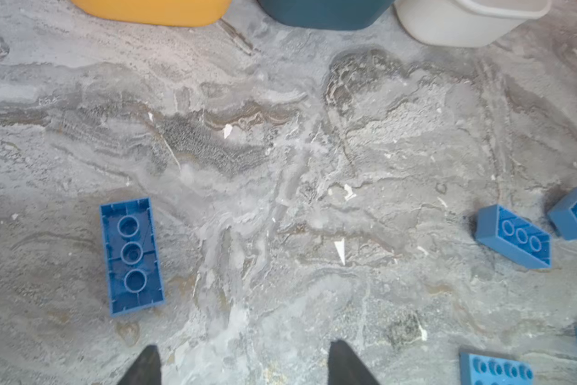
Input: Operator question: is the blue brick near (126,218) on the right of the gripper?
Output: no
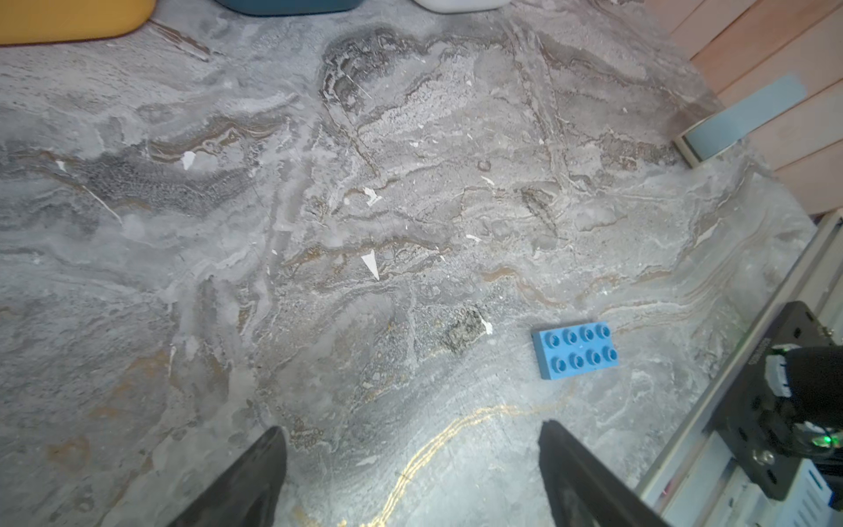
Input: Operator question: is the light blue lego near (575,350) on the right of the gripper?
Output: yes
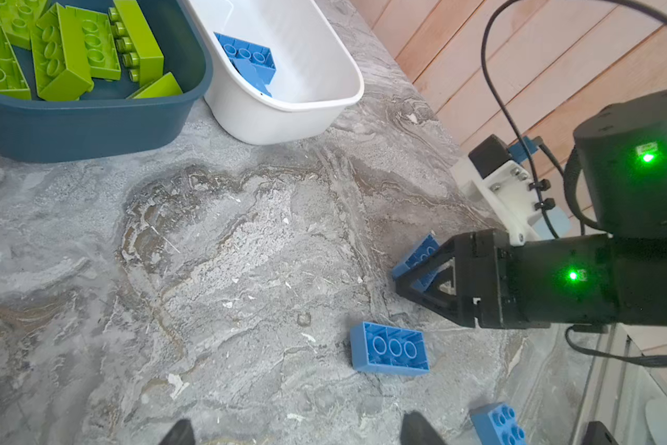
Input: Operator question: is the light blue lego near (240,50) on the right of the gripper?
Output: no
